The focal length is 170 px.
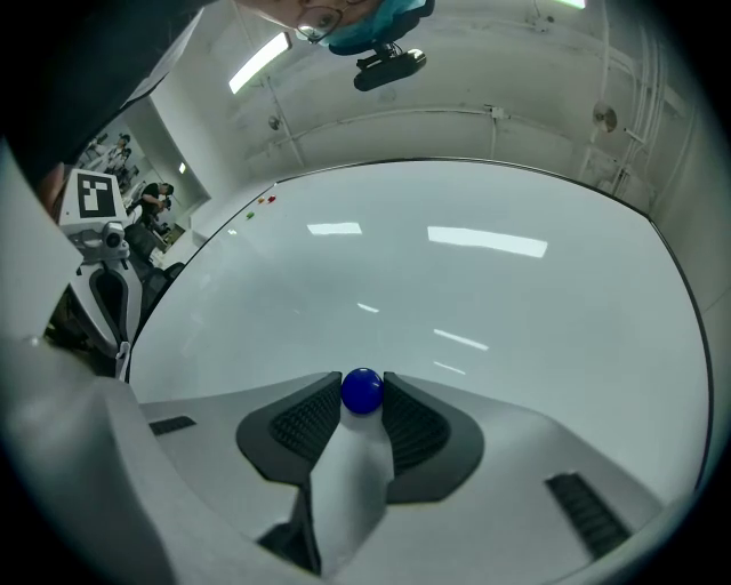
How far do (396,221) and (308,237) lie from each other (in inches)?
5.14

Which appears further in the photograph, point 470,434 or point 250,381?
point 250,381

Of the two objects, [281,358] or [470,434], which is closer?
[470,434]

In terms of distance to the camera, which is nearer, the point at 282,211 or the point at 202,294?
the point at 202,294

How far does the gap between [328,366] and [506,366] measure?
0.132m

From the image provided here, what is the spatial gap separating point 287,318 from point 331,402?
0.106 meters

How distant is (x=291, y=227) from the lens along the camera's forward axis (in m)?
0.281

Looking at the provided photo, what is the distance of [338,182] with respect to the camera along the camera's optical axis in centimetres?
35.7

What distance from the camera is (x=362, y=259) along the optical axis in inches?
7.50

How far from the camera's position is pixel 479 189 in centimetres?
21.9

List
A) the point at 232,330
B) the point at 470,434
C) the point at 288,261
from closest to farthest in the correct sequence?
the point at 470,434, the point at 232,330, the point at 288,261

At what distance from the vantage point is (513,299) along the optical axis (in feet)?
0.394

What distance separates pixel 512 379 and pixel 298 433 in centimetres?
13.3

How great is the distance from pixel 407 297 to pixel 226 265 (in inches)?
13.21

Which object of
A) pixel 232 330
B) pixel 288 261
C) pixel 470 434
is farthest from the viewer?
pixel 288 261

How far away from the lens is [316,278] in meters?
0.193

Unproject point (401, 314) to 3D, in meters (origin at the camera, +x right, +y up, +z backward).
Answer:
(0.030, -0.019, -0.140)

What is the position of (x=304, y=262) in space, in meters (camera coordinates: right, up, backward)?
(-0.078, 0.039, -0.216)

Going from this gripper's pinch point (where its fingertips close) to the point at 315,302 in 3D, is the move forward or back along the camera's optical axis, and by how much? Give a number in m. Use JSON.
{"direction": "forward", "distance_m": 0.065}

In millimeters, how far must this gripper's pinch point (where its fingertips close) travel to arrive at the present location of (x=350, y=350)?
27

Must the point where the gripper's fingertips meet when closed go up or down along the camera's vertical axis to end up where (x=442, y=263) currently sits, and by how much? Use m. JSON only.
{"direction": "up", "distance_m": 0.081}

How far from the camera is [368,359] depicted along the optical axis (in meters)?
0.124

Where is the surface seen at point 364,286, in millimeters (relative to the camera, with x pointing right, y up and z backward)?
(0, 6, -168)

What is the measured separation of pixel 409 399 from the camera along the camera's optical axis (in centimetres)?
7.3

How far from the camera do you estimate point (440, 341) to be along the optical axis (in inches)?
4.68

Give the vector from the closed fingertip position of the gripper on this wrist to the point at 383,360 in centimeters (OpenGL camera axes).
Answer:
(2.1, 0.3, -1.5)

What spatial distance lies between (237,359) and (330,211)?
0.255 m
